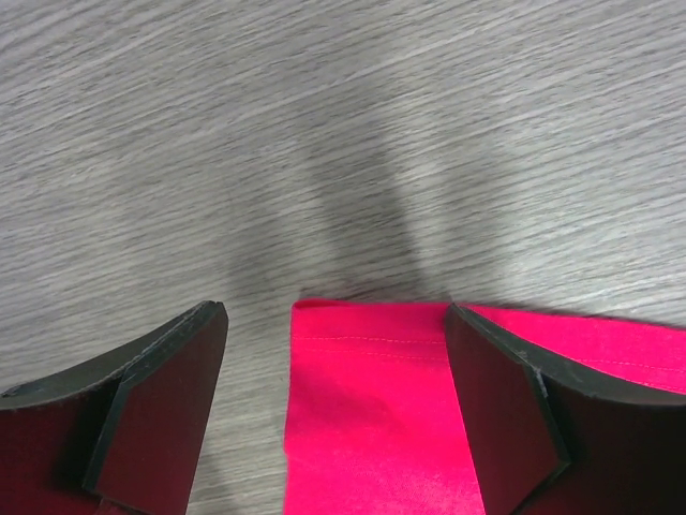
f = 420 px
Q1. Using depth, how far is the spot at (123,270) from the spot at (193,219)? Tell me briefly.
A1. roughly 1.5 inches

Q2. Which one is less deep in the scene, the spot at (14,268) or the spot at (66,417)? Answer in a sentence.
A2. The nearer one is the spot at (66,417).

Q3. How far off is the spot at (354,342) from whoever took this picture? Answer in a sentence.
A3. The camera is 6.3 inches from the spot at (354,342).

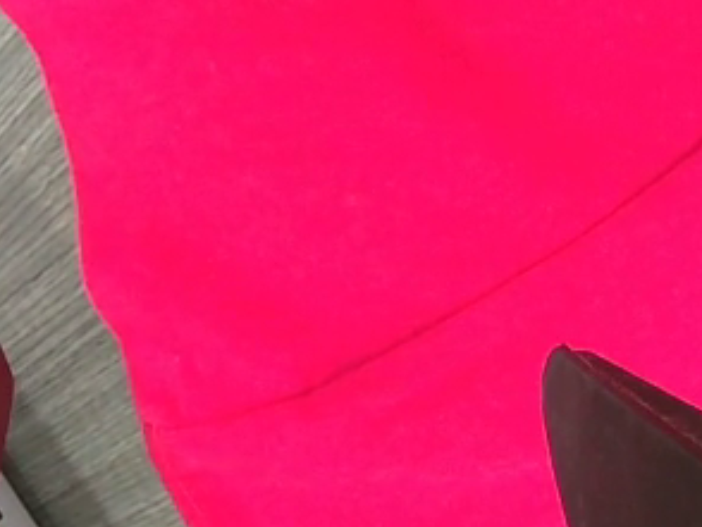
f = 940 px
Q4. Using depth, how far is the spot at (388,504) from the spot at (700,346)? Tell me briefly.
A4. roughly 3.4 inches

Q5. How far off is the spot at (700,346) from whoever took this picture? Answer in a sentence.
A5. The camera is 7.6 inches from the spot at (700,346).

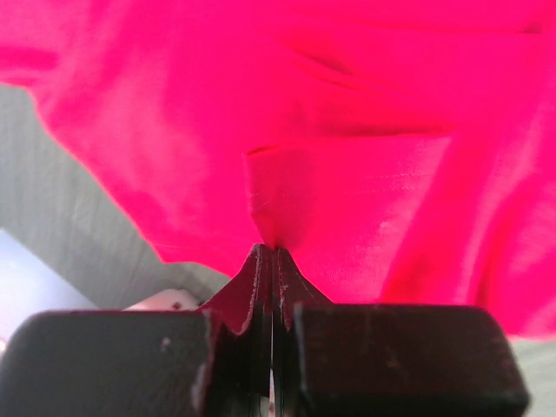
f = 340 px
Q6. Using depth, how far is the spot at (10,208) from the spot at (436,289)? Tell me briefly.
A6. roughly 16.4 inches

Q7. How far off is the spot at (402,73) from whoever took this picture? Answer in a sentence.
A7. The camera is 5.5 inches from the spot at (402,73).

